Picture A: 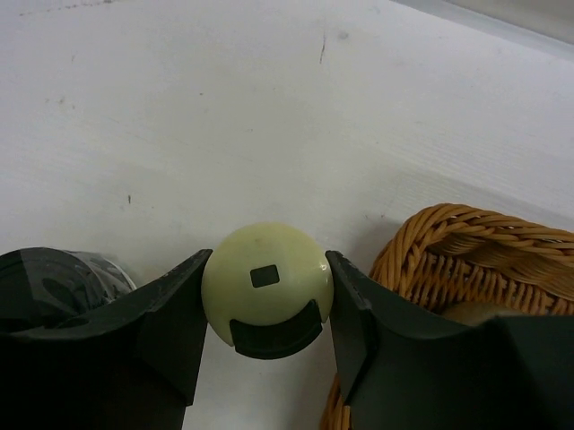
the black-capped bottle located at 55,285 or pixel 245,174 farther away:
pixel 245,174
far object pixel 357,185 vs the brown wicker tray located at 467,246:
pixel 357,185
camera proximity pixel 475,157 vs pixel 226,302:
pixel 226,302
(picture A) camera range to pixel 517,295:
9 inches
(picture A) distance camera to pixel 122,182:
10 inches
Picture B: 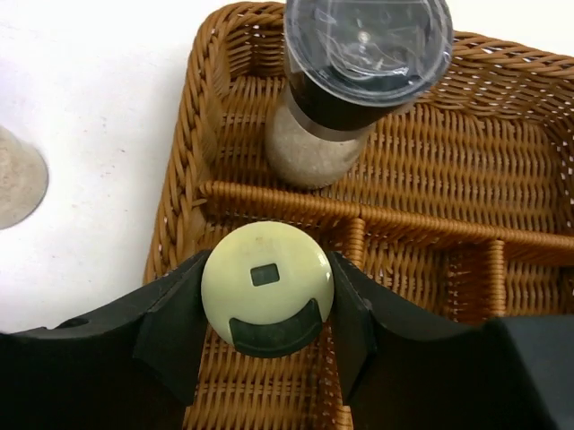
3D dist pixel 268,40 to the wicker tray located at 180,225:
5 inches
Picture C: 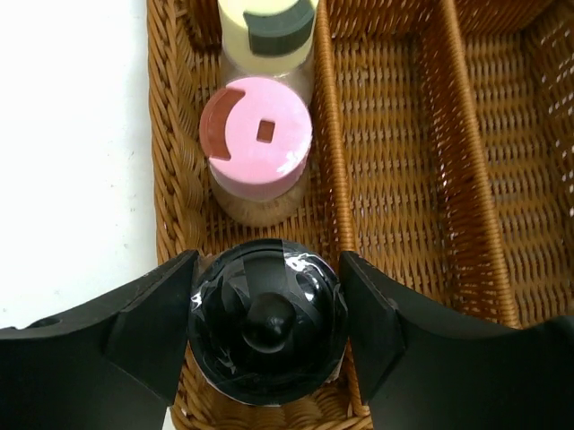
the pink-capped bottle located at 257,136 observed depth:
6 inches
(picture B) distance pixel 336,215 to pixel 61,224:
7 inches
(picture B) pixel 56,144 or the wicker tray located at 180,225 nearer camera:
the wicker tray located at 180,225
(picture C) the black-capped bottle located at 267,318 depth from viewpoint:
4 inches
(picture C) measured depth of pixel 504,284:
8 inches
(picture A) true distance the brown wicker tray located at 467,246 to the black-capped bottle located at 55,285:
8 inches
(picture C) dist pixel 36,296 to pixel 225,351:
8 inches
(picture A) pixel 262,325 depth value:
5 inches
